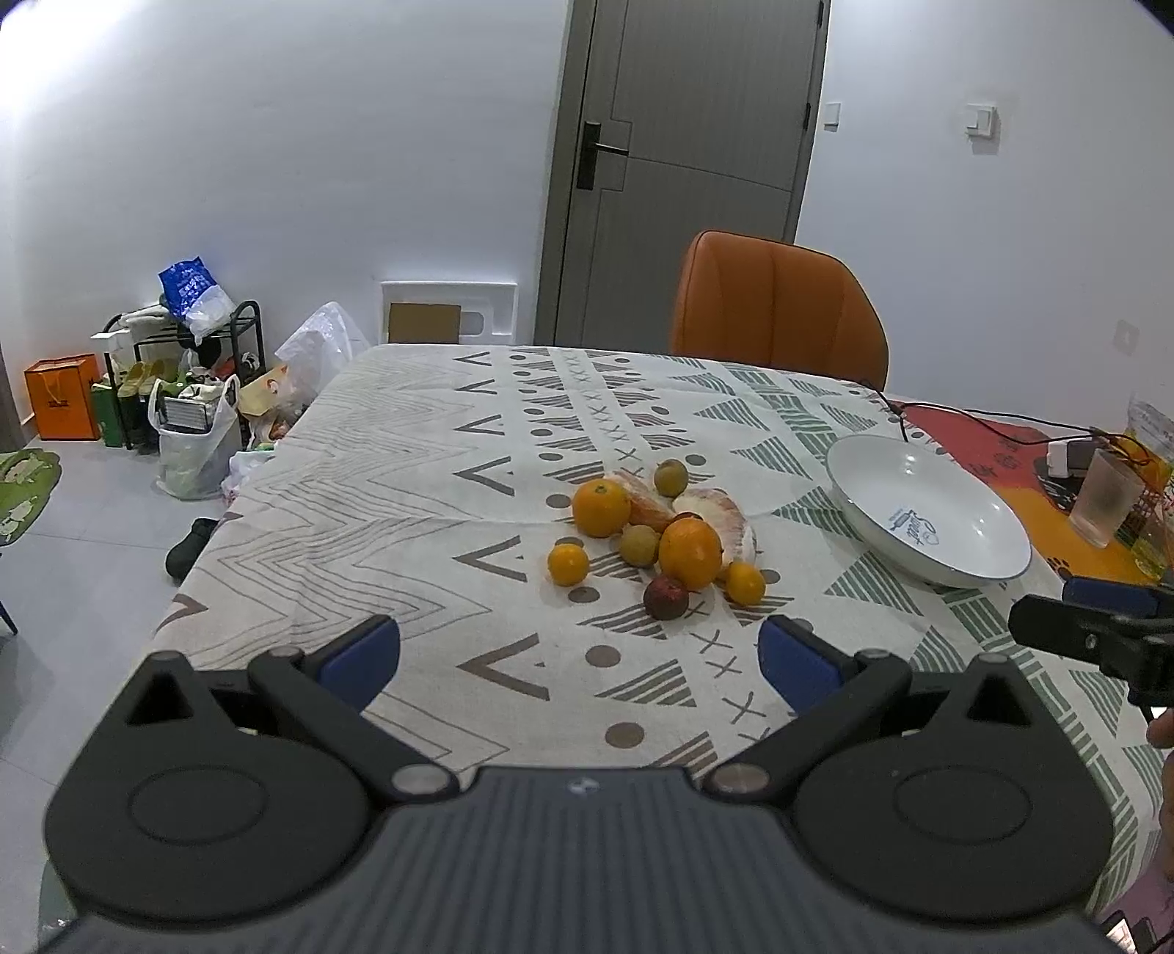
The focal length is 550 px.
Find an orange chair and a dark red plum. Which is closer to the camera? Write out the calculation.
Orange chair: pixel (778, 307), depth ≈ 95.4 cm
Dark red plum: pixel (666, 598), depth ≈ 30.2 cm
Depths: 30.2 < 95.4
Closer: dark red plum
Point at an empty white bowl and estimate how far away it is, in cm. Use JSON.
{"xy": [975, 515], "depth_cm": 41.6}
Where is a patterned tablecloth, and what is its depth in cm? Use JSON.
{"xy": [409, 470], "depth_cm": 39.4}
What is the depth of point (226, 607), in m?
0.26
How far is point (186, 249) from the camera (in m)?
1.44
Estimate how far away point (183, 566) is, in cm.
116.1
